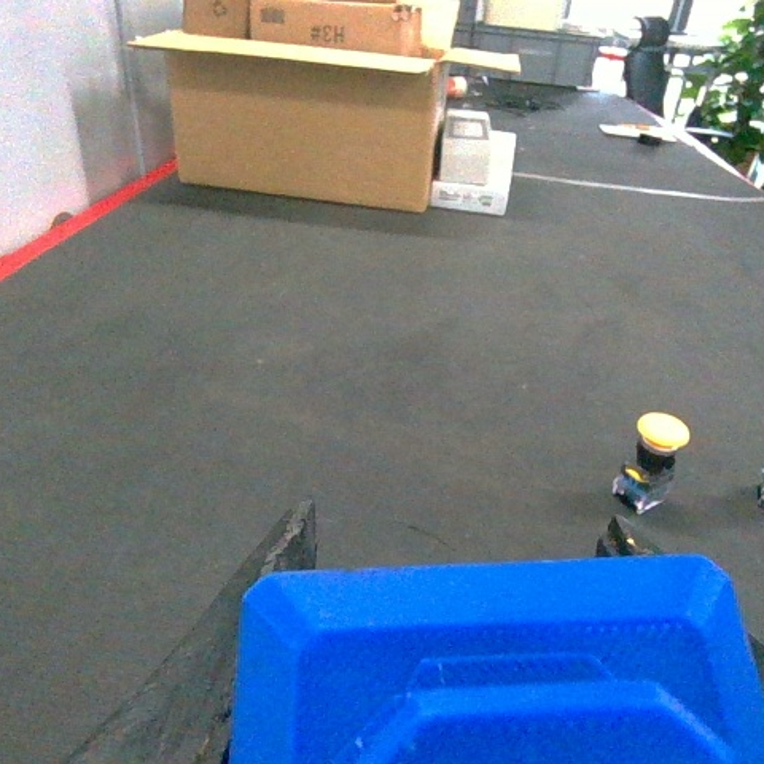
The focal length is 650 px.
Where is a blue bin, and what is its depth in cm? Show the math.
Position in the image: (616, 659)
Edges: (239, 659), (752, 659)
Size in the image = 752 − 239 = 513 px
Real size ≈ 4.9 cm
Distance = focal length × real size ÷ size in the image = 650 × 4.9 ÷ 513 = 6.2 cm
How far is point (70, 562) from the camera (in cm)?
45.1
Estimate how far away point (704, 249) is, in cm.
113.4
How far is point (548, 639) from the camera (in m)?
0.061
